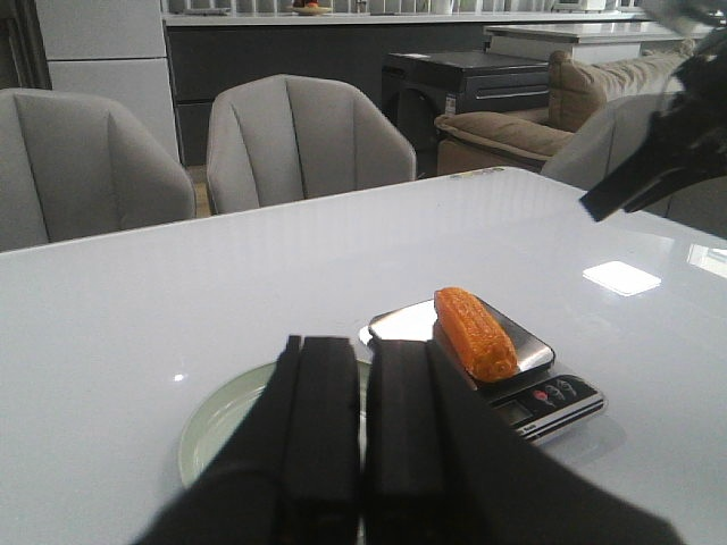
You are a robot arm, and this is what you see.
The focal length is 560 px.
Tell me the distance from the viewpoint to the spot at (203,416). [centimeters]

45.7cm

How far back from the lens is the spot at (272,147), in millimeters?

1237mm

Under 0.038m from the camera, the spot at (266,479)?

No

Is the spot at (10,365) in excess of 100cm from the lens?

No

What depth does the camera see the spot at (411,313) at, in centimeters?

57.7cm

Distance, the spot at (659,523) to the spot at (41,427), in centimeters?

52.8cm

